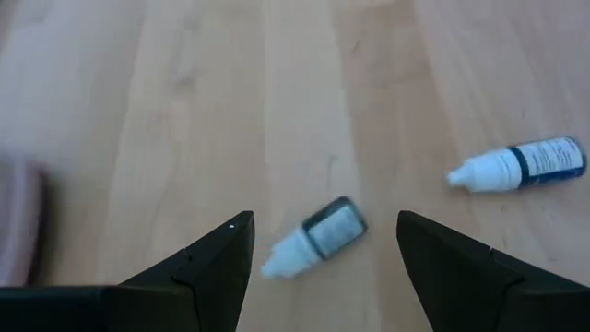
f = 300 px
1. How far is the small bottle @ column 544, row 161 from my fingertips? Measure in inches. Format: JSON
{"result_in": 3.5}
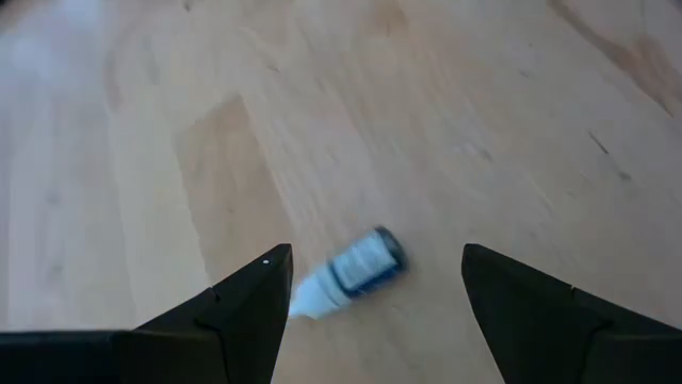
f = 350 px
2. How far is the small bottle @ column 366, row 267 from my fingertips? Measure in inches. Format: JSON
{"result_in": 0.5}
